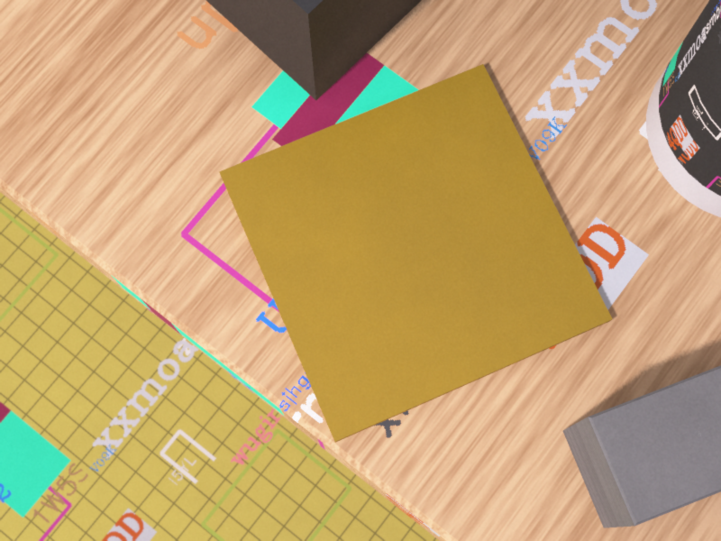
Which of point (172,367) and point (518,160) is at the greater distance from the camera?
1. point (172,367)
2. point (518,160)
1. point (172,367)
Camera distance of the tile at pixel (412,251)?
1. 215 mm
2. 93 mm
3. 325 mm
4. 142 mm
3. 325 mm
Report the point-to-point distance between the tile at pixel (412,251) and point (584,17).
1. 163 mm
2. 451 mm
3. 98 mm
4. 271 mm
3. 98 mm
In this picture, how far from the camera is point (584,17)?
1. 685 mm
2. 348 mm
2. 348 mm
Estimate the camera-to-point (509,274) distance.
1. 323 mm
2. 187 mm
1. 323 mm
